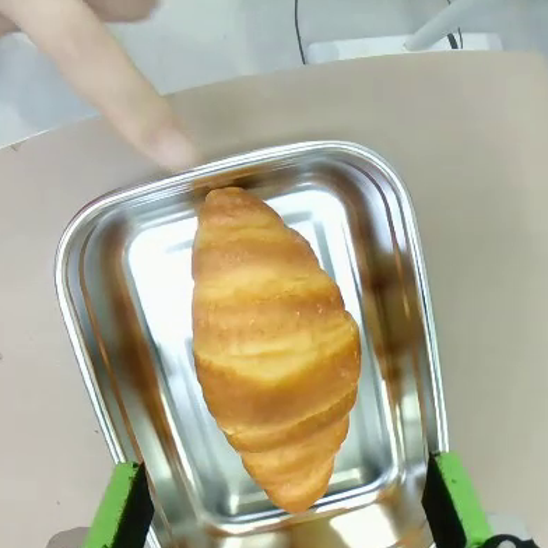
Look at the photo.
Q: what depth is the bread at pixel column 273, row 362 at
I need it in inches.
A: Estimated at 7 inches.
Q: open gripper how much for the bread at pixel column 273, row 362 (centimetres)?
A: Around 6 centimetres across.
